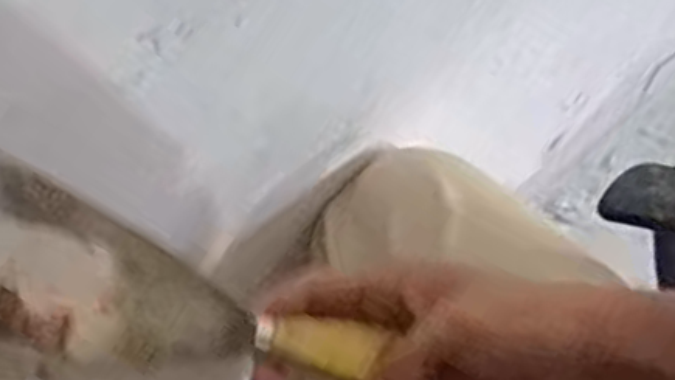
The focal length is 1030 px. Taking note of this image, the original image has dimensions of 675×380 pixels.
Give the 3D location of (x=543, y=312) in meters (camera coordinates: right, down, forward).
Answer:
(0.091, 0.054, 0.454)

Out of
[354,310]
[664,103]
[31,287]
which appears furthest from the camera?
[664,103]

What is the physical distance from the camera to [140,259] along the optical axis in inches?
17.21

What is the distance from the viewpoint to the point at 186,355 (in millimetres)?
435

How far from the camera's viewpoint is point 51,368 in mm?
419

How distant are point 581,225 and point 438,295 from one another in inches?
34.91

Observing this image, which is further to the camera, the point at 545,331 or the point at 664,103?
the point at 664,103

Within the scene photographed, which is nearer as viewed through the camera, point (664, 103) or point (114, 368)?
point (114, 368)

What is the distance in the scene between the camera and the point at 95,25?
0.465 metres

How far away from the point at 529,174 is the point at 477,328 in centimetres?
83.0

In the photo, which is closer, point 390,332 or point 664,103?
point 390,332

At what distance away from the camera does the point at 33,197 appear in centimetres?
43.0

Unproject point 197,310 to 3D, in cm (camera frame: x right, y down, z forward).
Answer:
(-6.0, 5.2, 44.0)

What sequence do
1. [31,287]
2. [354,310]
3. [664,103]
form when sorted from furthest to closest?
1. [664,103]
2. [354,310]
3. [31,287]

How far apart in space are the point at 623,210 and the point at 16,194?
13.96 inches

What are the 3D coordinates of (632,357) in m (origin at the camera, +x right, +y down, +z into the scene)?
(0.130, 0.074, 0.456)

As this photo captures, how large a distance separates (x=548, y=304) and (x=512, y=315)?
0.054 ft

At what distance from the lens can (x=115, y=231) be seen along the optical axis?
0.437 meters

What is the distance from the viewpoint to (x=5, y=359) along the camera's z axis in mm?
415

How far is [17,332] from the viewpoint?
1.374 ft

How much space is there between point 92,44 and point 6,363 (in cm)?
15.0

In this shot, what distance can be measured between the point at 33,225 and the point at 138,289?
51mm

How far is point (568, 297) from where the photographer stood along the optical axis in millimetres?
457
